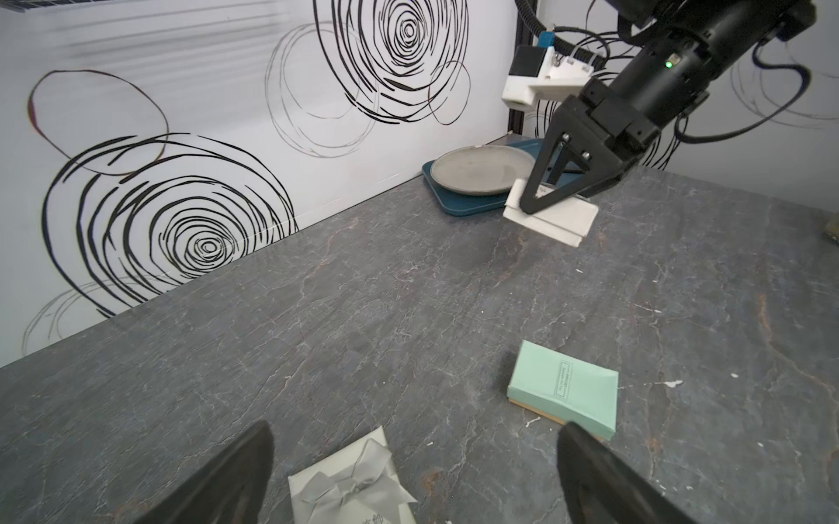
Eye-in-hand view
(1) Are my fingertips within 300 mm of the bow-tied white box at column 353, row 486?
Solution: Yes.
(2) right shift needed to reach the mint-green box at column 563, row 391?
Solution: Yes.
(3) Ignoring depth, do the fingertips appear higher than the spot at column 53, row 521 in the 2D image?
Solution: Yes.
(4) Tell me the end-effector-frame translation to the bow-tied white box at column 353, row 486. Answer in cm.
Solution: 4 to the left, 13 down and 5 forward
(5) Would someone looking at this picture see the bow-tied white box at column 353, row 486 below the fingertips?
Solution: Yes.
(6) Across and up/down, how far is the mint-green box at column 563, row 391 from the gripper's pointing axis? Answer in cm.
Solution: 12 to the right and 11 down
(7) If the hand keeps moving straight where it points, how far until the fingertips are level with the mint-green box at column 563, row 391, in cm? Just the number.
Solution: 11
